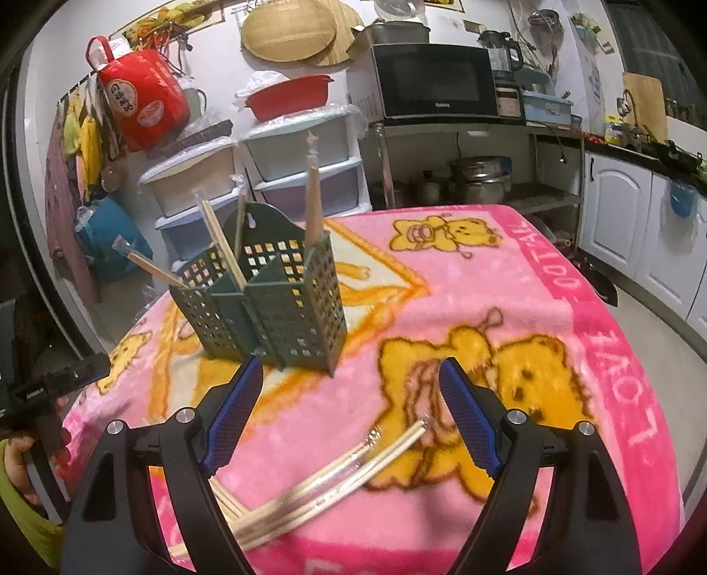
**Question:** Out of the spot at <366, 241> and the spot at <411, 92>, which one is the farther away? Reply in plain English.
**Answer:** Given the spot at <366, 241> and the spot at <411, 92>, the farther one from the lens is the spot at <411, 92>.

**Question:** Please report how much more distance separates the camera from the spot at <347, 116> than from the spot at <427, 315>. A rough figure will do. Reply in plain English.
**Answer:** With the spot at <427, 315> set to zero depth, the spot at <347, 116> sits at 0.39 m.

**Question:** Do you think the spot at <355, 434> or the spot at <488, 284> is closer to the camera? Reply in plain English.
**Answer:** Of the spot at <355, 434> and the spot at <488, 284>, the camera is closer to the spot at <355, 434>.

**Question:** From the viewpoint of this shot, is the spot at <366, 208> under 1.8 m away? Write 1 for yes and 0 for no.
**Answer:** 1

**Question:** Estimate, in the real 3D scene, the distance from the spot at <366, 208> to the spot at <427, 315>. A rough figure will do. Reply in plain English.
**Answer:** Going straight from the spot at <366, 208> to the spot at <427, 315> covers 0.63 m.

